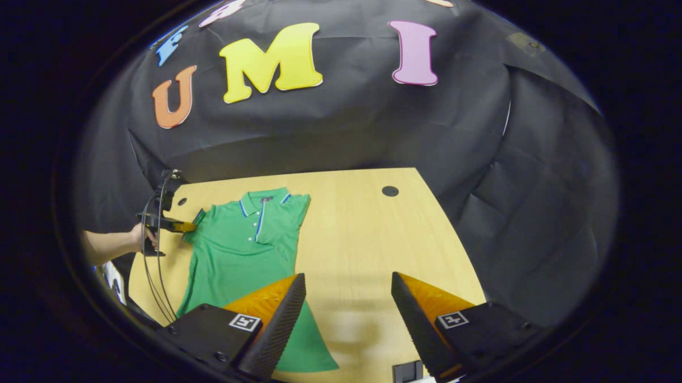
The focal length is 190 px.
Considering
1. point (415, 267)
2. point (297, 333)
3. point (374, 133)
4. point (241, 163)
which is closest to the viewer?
point (297, 333)

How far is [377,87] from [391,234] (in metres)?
0.487

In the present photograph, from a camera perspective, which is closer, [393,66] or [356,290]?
[356,290]

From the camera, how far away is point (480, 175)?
66.6 centimetres

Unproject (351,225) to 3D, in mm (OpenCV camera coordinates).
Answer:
(28, 99, 461)

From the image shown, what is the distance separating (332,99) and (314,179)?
32.3cm

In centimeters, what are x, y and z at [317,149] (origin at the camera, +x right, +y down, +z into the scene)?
(-8.4, -17.0, 62.5)

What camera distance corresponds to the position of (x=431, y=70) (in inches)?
15.84

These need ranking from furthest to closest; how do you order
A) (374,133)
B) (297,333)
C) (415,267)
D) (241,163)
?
(241,163)
(374,133)
(415,267)
(297,333)

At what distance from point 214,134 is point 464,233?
51.31 inches

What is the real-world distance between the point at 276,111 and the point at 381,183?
17.73 inches

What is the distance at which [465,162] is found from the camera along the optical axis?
63.0 centimetres

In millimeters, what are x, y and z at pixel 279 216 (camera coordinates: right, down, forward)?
(-175, 80, 488)

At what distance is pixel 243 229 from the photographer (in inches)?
17.74

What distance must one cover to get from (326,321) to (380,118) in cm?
63.4

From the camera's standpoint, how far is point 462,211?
0.822 meters

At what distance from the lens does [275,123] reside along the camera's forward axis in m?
0.543

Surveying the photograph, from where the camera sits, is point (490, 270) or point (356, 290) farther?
point (490, 270)

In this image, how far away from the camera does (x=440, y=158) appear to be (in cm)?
63.3

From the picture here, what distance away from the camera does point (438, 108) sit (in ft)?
1.627

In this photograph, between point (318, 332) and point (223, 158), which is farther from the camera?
point (223, 158)

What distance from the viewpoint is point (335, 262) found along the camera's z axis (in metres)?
0.370

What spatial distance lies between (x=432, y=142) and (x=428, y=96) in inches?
7.79
